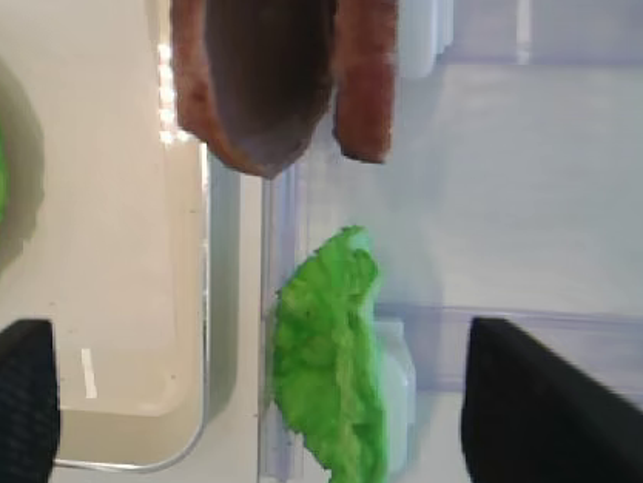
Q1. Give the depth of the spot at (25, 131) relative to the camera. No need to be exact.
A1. Approx. 28 cm

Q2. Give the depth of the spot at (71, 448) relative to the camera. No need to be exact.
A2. Approx. 29 cm

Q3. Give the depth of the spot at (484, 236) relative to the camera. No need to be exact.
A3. Approx. 29 cm

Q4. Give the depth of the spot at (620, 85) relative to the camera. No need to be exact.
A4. Approx. 27 cm

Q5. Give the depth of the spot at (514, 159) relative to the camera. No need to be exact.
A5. Approx. 28 cm

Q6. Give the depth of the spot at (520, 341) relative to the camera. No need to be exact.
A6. Approx. 11 cm

